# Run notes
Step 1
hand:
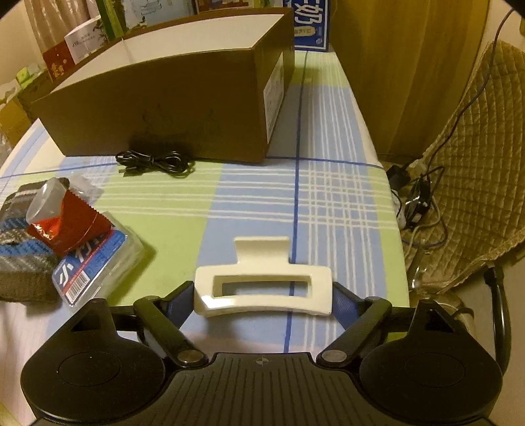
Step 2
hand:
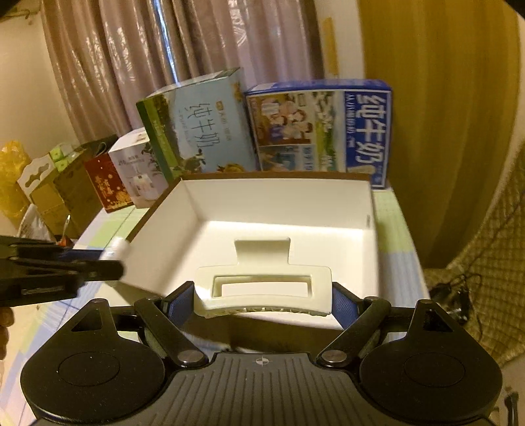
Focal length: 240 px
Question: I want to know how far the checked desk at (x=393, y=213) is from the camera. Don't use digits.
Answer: Forty-four centimetres.

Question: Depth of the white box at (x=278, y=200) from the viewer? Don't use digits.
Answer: Forty-two centimetres.

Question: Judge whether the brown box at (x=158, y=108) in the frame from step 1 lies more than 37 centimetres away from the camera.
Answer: No.

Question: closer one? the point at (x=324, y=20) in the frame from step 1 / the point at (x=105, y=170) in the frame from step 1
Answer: The point at (x=105, y=170) in the frame from step 1.

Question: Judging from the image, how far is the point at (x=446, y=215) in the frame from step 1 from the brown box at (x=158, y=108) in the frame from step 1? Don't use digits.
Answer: Seventy-two centimetres.

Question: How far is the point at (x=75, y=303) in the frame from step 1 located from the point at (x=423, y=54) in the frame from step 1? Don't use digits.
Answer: Eighty-four centimetres.

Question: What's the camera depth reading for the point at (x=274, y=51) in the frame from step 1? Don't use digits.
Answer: Twenty centimetres.

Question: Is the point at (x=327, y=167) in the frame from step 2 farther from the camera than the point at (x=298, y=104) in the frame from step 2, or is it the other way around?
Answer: The point at (x=327, y=167) in the frame from step 2.

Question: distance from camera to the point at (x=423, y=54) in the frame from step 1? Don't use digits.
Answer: Forty-three centimetres.

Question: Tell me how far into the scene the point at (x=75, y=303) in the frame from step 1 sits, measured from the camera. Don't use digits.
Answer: Fourteen centimetres.

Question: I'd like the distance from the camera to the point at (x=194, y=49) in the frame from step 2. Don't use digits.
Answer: One hundred six centimetres.

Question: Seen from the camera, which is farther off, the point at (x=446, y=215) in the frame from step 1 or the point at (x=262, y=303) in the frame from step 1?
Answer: The point at (x=446, y=215) in the frame from step 1.

